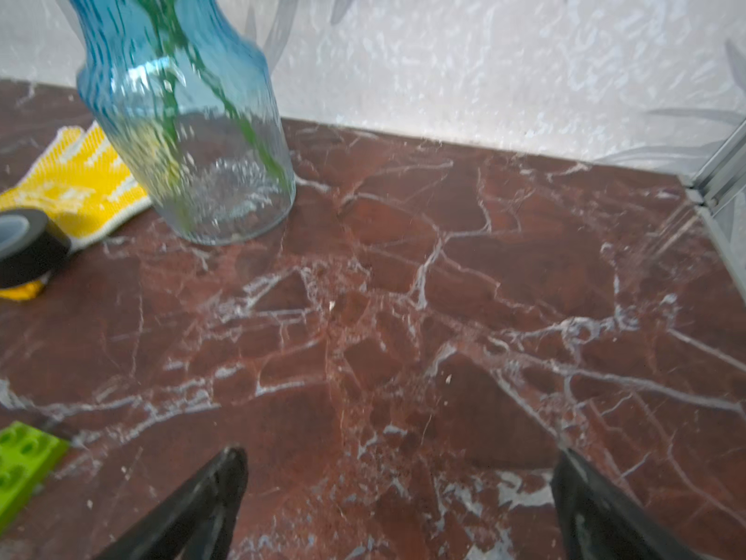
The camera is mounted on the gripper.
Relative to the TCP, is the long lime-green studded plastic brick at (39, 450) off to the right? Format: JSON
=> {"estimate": false}
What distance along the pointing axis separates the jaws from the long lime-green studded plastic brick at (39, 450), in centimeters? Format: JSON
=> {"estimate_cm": 5.4}
